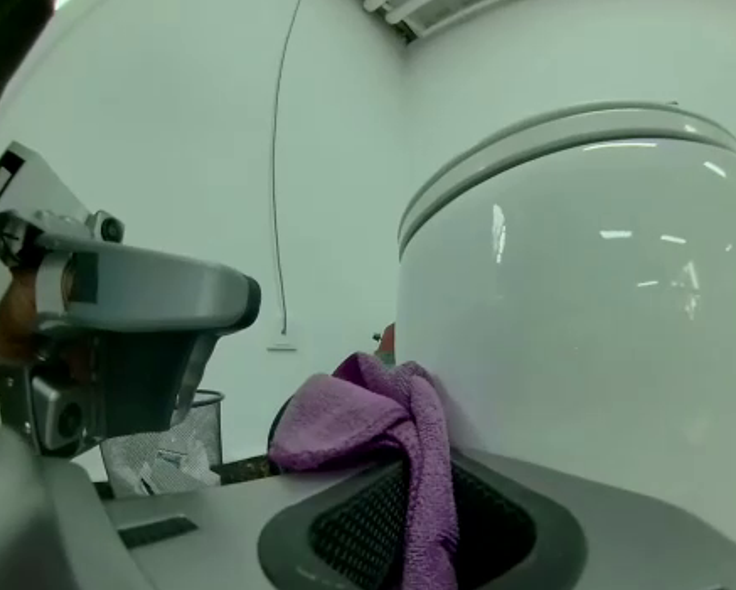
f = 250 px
The distance from the camera to the spot at <440, 135> is 117.5cm.
In this image, the depth of the spot at <290, 172> is roughly 79.9cm.
A straight line from the spot at <640, 166> to the spot at <440, 135> would be 135.8cm long.
Looking through the camera, the spot at <580, 248> is about 8.5cm away.
The scene depth at the spot at <640, 166> is 7.1cm.
